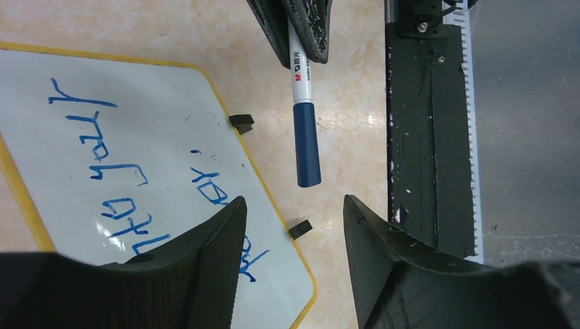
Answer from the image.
Prompt: What forward advance puts the fingertips level with the whiteboard at (124, 142)?
Response: Around 0.082 m

Prompt: What side-to-side motion aligns the claw with the marker at (305, 119)?
Response: Right: 0.005 m

Prompt: Does reaching the whiteboard at (124, 142) mean moving the hand left or right?
Response: Left

Prompt: If we only count the gripper's forward direction, how far is the marker at (305, 119) from the fingertips?
Response: Around 0.030 m

